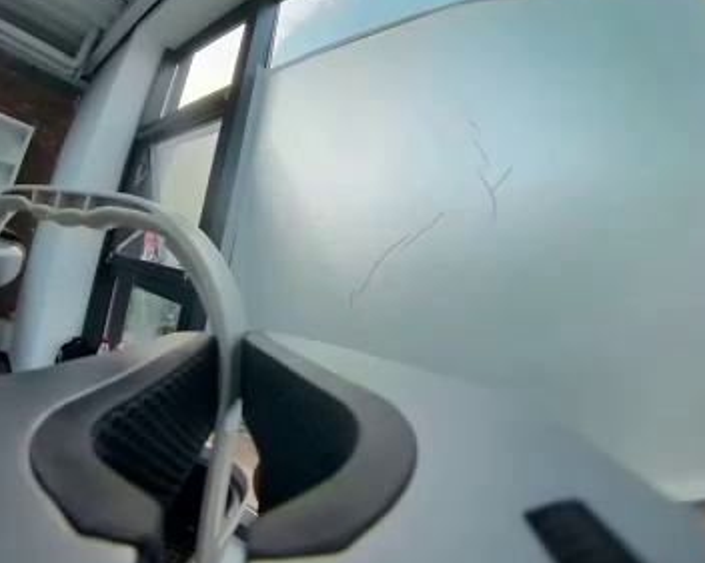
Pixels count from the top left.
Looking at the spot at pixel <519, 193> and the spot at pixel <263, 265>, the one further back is the spot at pixel <263, 265>.
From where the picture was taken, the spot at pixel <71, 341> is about 46in away.
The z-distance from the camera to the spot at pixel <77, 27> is 43in.
